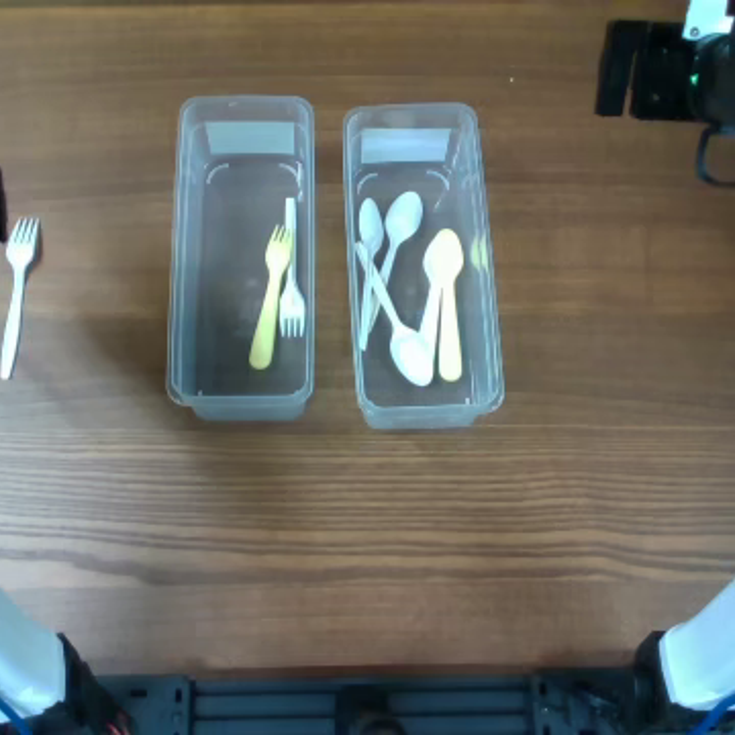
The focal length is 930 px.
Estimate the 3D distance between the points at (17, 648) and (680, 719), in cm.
47.3
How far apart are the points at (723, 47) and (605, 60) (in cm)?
9.1
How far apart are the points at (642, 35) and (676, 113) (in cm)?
6.1
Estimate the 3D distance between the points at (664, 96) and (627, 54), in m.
0.042
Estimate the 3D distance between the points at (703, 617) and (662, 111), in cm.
35.7
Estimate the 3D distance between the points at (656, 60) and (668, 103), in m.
0.032
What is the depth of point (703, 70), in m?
0.618
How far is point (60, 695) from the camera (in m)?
0.670
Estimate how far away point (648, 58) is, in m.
0.658
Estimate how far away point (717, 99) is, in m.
0.591
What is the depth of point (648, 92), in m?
0.667
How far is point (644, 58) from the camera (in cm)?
65.8
